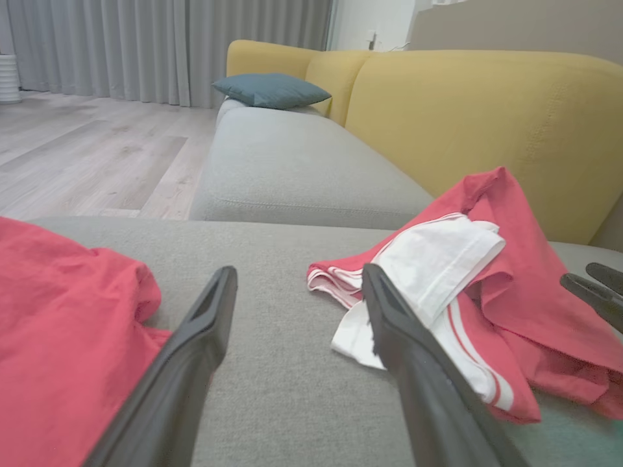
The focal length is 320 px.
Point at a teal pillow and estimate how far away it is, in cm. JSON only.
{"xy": [278, 91], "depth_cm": 157.0}
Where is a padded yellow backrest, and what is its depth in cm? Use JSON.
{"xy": [460, 112], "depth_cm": 75.5}
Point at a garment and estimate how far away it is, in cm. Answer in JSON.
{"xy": [27, 347], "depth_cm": 19.4}
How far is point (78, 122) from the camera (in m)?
2.22
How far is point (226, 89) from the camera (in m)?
1.68
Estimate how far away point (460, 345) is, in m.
0.25
